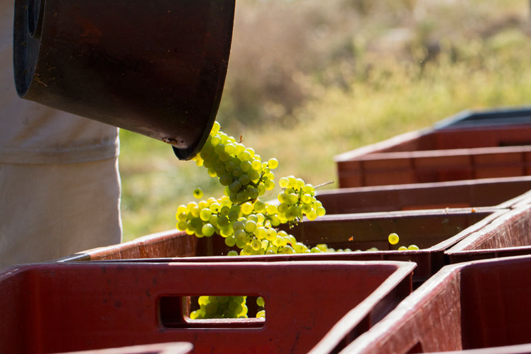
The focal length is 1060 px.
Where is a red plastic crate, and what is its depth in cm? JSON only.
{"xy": [325, 231], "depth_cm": 133.3}
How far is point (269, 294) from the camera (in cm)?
101.1
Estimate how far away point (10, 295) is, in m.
1.03
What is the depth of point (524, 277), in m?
0.98
